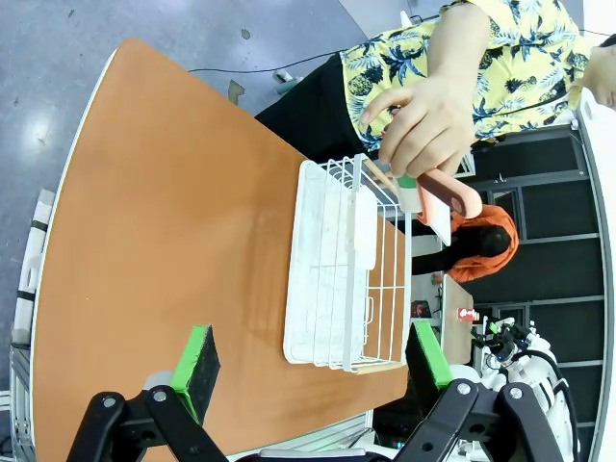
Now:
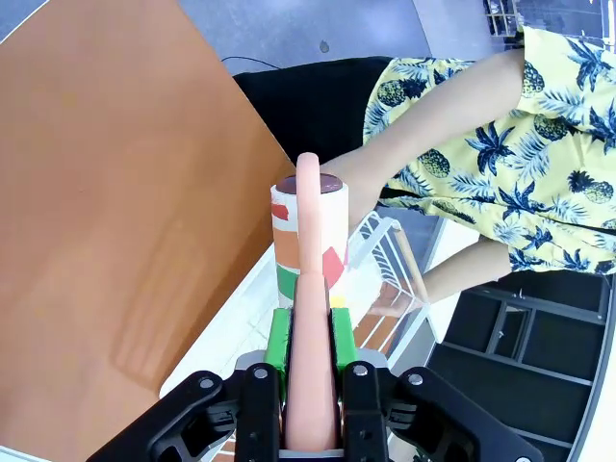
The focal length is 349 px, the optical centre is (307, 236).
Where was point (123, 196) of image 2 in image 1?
[212, 225]
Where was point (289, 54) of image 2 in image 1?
[220, 54]
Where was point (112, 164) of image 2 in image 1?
[196, 205]
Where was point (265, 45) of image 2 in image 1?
[197, 55]
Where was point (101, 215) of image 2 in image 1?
[204, 244]
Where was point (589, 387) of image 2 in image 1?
[597, 238]
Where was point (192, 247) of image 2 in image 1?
[265, 241]
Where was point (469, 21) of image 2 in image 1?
out of view
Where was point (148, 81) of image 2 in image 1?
[192, 136]
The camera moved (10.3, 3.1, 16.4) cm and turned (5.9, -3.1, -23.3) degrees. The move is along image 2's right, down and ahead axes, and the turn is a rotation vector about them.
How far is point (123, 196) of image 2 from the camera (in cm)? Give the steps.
Same point in image 1: (212, 225)
Lens distortion: too large to triangulate
Depth ≈ 36.6 cm
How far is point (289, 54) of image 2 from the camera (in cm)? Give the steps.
Same point in image 1: (220, 54)
Lens distortion: too large to triangulate
Depth ≈ 162.9 cm
